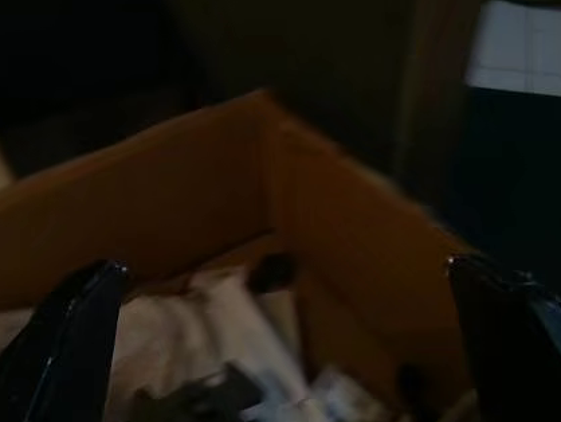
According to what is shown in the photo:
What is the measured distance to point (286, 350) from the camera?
17.34 inches

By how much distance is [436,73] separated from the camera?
0.540 metres

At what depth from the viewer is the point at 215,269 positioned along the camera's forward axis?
57.0 centimetres

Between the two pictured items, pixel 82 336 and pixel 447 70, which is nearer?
pixel 82 336

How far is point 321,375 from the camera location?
0.446 m

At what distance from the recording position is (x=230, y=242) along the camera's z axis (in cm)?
58.3

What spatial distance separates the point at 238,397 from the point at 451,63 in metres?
0.364

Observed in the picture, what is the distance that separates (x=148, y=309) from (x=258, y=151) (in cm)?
19.7

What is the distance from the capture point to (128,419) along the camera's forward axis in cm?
36.4

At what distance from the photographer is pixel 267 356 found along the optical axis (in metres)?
0.429

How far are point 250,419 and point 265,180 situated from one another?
24.6 centimetres

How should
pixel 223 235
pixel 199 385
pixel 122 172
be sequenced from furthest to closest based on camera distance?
pixel 223 235 > pixel 122 172 > pixel 199 385

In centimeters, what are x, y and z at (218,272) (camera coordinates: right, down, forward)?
(-6.3, 6.1, 55.2)

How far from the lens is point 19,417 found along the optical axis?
0.216ft

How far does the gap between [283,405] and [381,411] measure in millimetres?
86

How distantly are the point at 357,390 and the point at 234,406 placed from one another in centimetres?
13.2

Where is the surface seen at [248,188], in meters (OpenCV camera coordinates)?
(-0.032, -0.023, 0.552)

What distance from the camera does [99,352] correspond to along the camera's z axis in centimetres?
9.4

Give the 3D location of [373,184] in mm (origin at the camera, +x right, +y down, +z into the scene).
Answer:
(70, -20, 419)

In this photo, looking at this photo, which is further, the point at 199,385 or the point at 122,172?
the point at 122,172

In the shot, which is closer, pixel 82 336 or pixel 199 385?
pixel 82 336

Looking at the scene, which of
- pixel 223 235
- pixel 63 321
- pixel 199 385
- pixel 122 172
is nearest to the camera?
pixel 63 321

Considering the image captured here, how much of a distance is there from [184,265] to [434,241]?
0.273 metres
